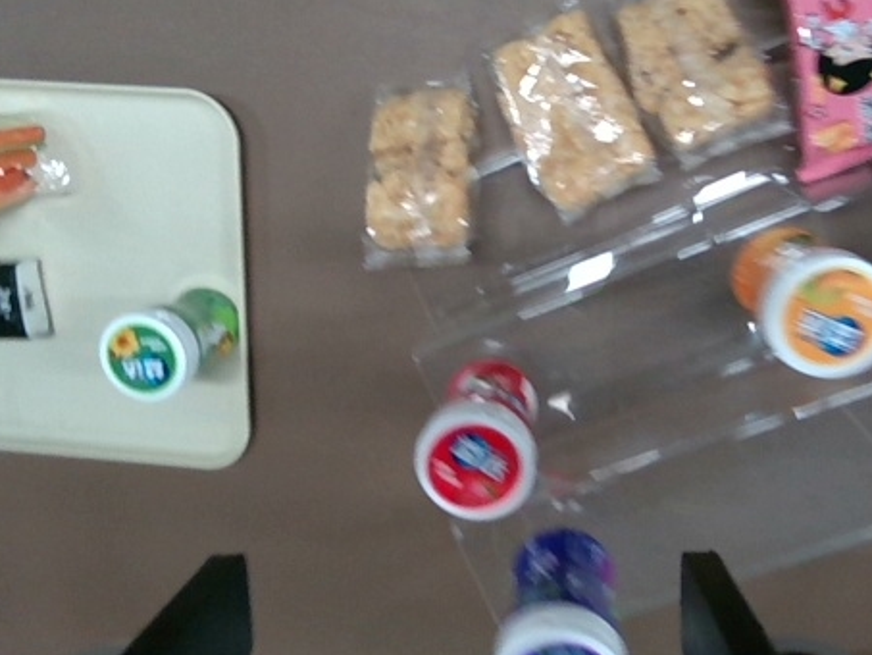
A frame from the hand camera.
Find the true width of the green label at (139, 357). Answer in m. Just the number.

0.041

depth from camera for the green label at (139, 357)
Answer in m. Just the number.

0.440

